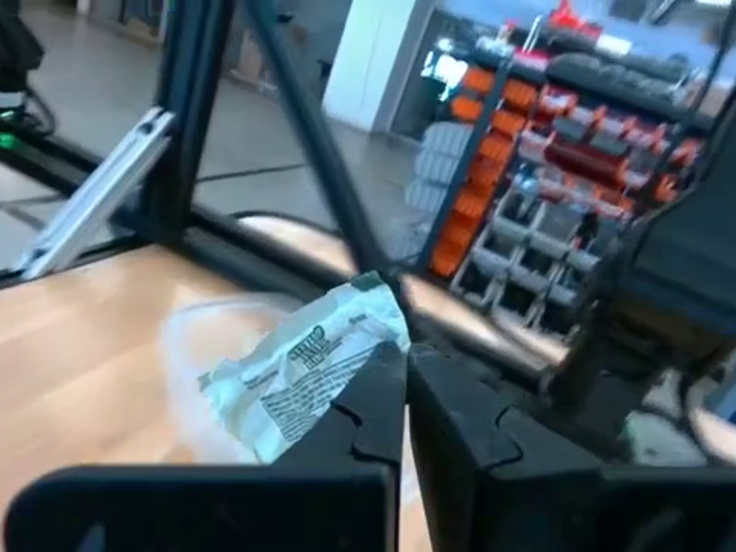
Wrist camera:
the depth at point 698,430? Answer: That's 33.0 centimetres.
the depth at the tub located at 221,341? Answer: That's 31.5 centimetres.
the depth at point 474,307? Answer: That's 49.5 centimetres.
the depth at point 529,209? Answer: That's 193.2 centimetres.
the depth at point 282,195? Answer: That's 299.5 centimetres.
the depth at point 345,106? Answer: That's 493.3 centimetres.
